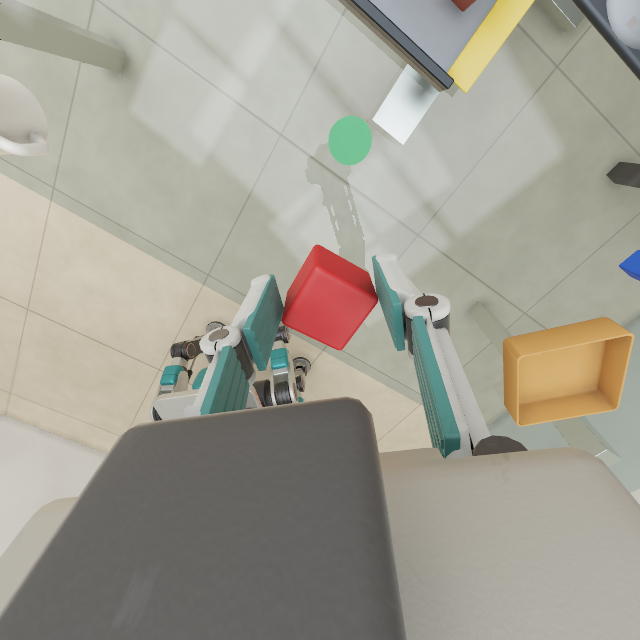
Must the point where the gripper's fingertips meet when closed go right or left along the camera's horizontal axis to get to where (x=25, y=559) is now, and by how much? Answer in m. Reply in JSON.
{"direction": "left", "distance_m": 0.049}

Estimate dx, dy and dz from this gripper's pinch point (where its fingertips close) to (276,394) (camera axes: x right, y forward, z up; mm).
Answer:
(-136, 813, -239)

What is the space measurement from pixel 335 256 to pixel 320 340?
0.050m

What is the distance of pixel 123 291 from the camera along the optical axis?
1367 millimetres

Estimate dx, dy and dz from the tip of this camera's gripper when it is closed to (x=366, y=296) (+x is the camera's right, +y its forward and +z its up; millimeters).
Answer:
(21, -4, 1)

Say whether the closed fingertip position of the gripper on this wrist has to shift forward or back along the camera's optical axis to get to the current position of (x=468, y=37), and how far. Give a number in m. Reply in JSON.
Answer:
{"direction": "forward", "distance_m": 0.153}

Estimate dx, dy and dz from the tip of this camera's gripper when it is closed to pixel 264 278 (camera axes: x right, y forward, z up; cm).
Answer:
(-3.4, 0.6, 1.1)

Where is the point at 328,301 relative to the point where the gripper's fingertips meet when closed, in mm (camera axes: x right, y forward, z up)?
(1, -3, -2)

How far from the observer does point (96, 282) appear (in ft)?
4.425

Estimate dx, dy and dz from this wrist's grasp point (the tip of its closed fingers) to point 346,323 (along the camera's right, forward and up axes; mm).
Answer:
(11, 4, -14)

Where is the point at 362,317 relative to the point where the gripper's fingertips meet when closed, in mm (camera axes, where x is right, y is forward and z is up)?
(20, 2, -10)

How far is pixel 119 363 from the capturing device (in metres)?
1.567

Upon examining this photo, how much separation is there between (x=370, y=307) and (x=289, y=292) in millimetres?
53

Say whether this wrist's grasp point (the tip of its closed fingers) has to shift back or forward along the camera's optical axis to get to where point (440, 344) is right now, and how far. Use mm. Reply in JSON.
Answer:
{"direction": "back", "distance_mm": 62}

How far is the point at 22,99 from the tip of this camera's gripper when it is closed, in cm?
45.0

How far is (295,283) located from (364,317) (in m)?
0.046

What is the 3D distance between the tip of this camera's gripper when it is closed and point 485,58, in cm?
34.4

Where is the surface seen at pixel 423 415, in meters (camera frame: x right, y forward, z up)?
(0.544, 1.696, -0.502)

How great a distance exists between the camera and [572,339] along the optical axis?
1.581 ft

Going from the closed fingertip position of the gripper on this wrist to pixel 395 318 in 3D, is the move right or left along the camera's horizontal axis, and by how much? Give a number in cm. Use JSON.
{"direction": "right", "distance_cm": 2.8}
